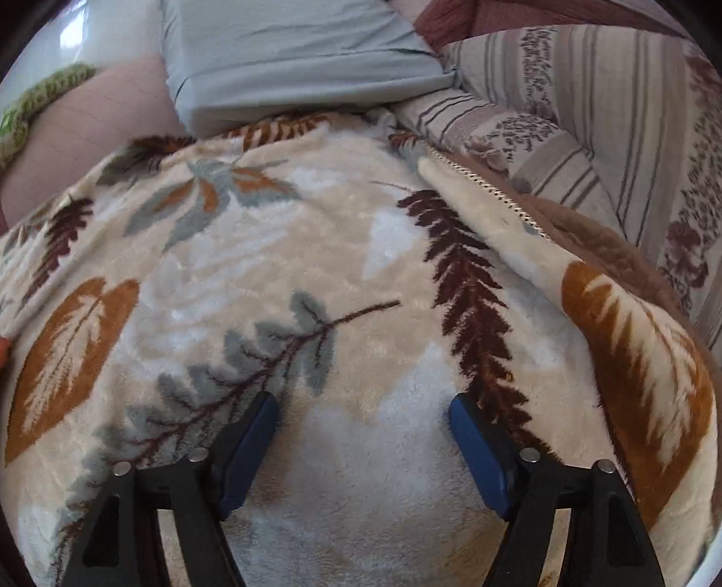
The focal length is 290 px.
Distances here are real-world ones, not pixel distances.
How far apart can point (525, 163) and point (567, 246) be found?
0.358ft

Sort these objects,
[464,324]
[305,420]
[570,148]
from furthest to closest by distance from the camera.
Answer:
[570,148] > [464,324] > [305,420]

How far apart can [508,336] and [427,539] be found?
4.21 inches

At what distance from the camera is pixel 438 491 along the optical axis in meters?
0.09

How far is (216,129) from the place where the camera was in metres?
0.26

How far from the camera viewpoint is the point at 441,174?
223 mm

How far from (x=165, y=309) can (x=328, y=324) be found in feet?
0.31

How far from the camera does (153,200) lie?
0.643 feet

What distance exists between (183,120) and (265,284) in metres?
0.25

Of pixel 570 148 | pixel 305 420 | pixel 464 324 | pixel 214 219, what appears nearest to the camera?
pixel 305 420

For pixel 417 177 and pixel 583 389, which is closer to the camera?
pixel 583 389

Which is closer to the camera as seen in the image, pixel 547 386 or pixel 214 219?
pixel 547 386

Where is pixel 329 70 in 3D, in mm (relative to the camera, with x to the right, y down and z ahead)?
(-34, -251, 252)

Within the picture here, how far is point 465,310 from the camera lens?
149 millimetres

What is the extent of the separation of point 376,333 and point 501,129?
11.35 inches

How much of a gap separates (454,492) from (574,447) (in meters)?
0.07

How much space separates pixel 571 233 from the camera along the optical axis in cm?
20.5

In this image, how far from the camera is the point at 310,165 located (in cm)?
24.9

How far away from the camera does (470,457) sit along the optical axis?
0.08 meters

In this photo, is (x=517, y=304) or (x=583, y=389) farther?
(x=517, y=304)

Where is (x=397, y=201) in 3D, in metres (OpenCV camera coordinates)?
(0.028, -0.072, 0.217)

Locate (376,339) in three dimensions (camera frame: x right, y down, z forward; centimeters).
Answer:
(0.7, 2.1, 13.4)

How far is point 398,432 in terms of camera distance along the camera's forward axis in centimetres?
10.3
